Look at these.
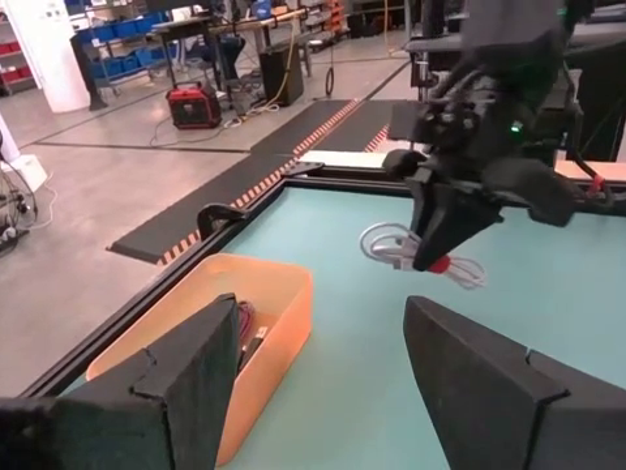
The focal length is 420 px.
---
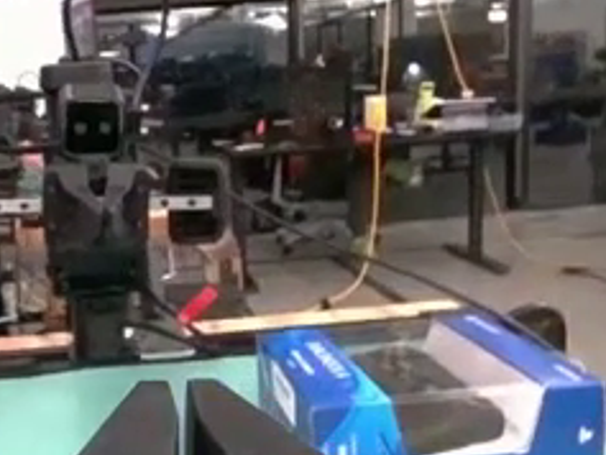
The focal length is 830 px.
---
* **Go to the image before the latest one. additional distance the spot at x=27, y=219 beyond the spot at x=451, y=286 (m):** 2.4
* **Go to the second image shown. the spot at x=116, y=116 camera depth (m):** 0.6
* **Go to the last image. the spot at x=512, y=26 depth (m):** 4.9
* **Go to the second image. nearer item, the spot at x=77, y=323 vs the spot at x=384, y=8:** spot at x=77, y=323
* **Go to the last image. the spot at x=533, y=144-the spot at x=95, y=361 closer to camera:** spot at x=95, y=361
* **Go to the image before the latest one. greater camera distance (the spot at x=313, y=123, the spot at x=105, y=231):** spot at x=313, y=123
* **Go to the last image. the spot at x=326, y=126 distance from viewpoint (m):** 3.9
